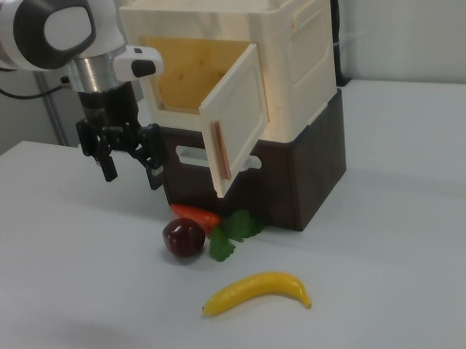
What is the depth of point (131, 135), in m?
0.836
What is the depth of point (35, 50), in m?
0.666
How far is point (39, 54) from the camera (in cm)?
67.1
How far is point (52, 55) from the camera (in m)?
0.680
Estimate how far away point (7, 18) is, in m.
0.653
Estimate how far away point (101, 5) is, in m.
0.740
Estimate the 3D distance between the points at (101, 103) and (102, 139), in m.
0.077
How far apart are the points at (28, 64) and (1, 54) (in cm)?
3.6
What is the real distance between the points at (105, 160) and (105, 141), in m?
0.059
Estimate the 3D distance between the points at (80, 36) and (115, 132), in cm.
17.8
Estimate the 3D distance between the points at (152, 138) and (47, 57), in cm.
19.2
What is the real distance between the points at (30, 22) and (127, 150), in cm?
24.2
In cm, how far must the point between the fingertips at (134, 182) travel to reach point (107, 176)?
4.6
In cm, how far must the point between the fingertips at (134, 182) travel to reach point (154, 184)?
5.0
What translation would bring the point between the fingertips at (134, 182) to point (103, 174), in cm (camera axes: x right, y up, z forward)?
-5.0, 1.4, 0.6
